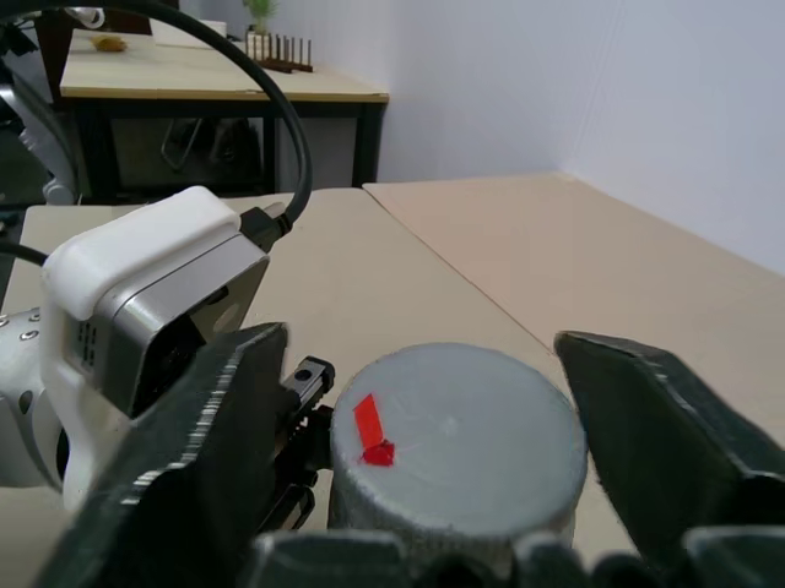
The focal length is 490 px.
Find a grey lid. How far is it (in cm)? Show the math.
Pixel: (456, 446)
Edges: (332, 430), (586, 478)
Apparent size = sqrt((586 - 332)**2 + (478 - 430)**2) = 258 px
Real size ~ 4.2 cm
Depth = focal length * real size / apparent size = 490 * 4.2 / 258 = 8.0 cm
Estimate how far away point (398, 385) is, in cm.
9.1
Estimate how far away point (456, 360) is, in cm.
9.6
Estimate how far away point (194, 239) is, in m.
0.12
